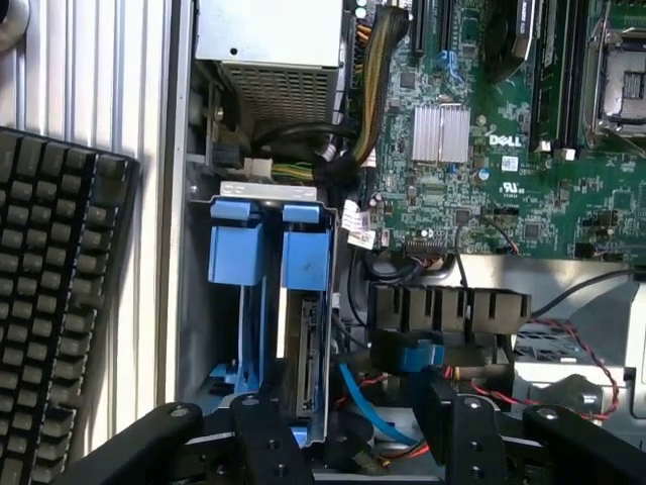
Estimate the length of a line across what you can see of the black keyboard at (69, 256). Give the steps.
True span ≈ 25.0 cm
Endpoints: (69, 144), (69, 450)
Span in pixels = 450 − 144 = 306 px
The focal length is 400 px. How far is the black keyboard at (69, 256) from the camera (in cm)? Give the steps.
Depth = focal length × true span / span in pixels = 400 × 25.0 / 306 = 32.7 cm
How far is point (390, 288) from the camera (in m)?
0.25
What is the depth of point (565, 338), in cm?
31.3
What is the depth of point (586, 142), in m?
0.32
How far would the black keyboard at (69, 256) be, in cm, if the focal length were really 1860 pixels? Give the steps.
Depth = focal length × true span / span in pixels = 1860 × 25.0 / 306 = 152.0 cm
